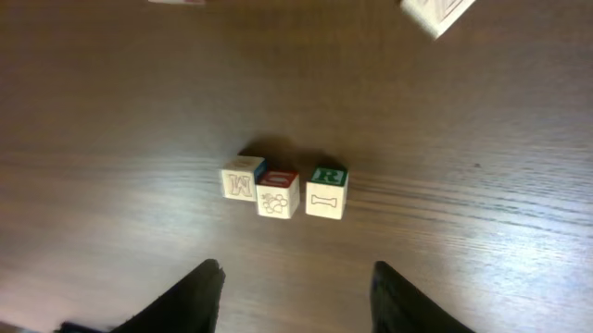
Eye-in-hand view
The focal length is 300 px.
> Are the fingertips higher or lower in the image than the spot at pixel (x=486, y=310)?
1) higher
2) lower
1)
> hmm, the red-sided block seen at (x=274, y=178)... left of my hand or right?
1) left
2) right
1)
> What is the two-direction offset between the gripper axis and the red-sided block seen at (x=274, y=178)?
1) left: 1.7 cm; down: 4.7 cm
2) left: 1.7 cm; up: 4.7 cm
1)
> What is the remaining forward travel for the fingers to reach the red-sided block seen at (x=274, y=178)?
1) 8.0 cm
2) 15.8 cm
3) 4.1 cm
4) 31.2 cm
2)
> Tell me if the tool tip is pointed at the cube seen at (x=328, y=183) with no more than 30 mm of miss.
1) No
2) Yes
1)
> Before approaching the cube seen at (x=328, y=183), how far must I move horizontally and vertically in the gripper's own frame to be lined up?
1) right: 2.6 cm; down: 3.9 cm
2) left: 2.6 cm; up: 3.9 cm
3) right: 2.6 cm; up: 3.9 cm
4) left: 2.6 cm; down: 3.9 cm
1)
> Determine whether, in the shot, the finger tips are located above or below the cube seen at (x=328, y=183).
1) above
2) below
2)
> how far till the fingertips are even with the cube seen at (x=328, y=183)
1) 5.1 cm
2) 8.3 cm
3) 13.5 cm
3)
